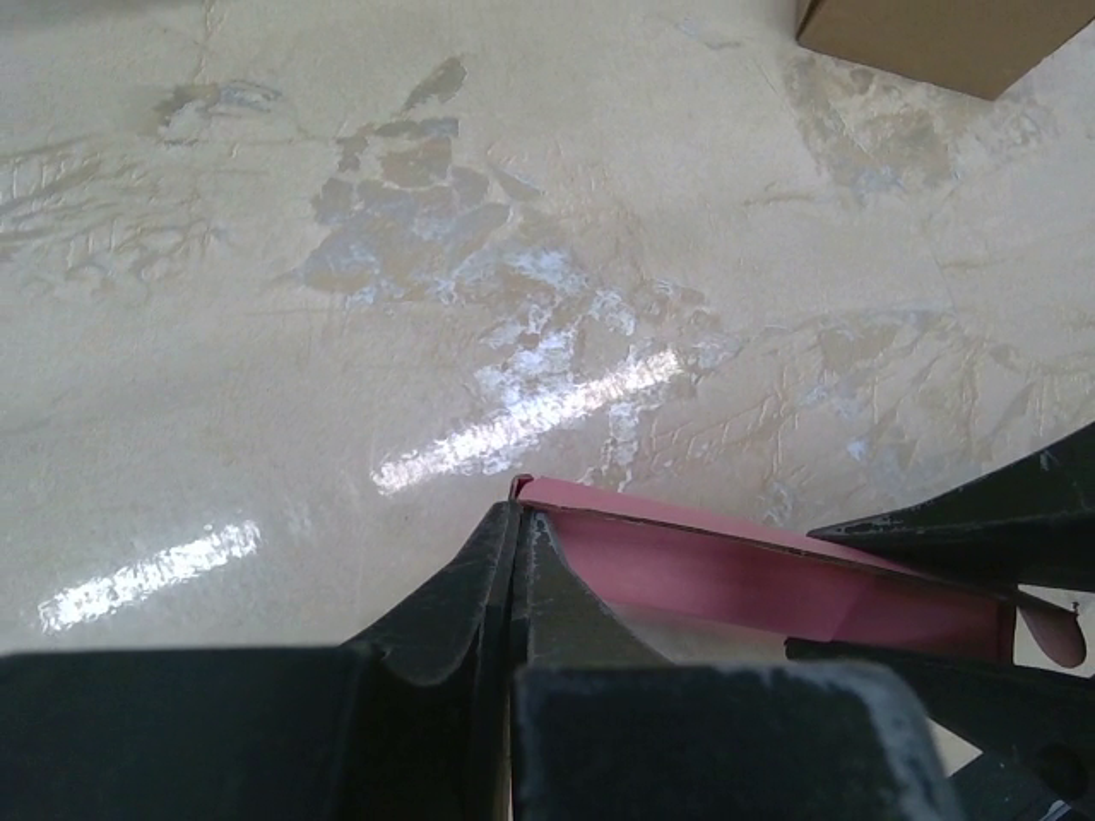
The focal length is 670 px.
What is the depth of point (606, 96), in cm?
28.5
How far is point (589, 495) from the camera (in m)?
0.159
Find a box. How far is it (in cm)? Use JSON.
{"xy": [970, 47], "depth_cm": 30.0}
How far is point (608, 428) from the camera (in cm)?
25.1
